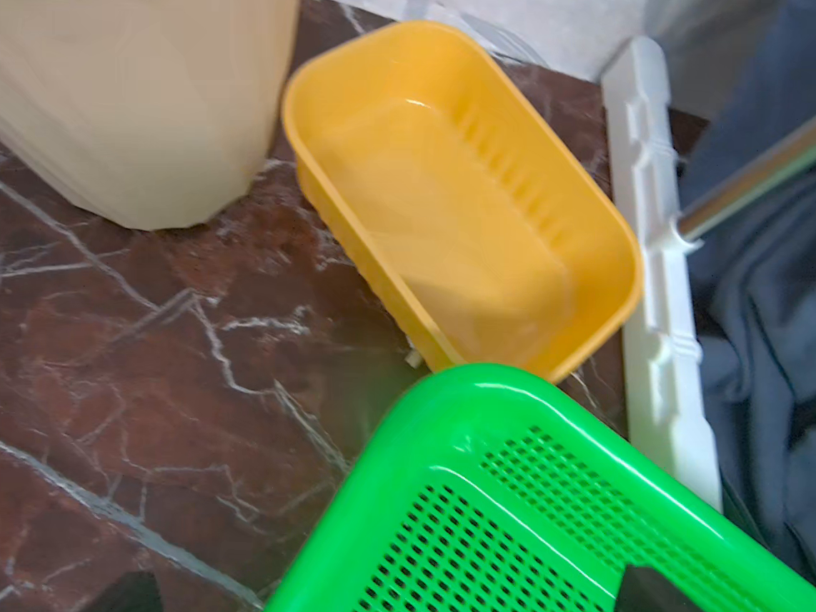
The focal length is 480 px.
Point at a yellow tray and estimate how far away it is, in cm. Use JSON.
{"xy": [486, 241], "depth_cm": 37.1}
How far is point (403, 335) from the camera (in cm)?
33.6
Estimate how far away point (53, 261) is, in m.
0.30
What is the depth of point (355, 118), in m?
0.37
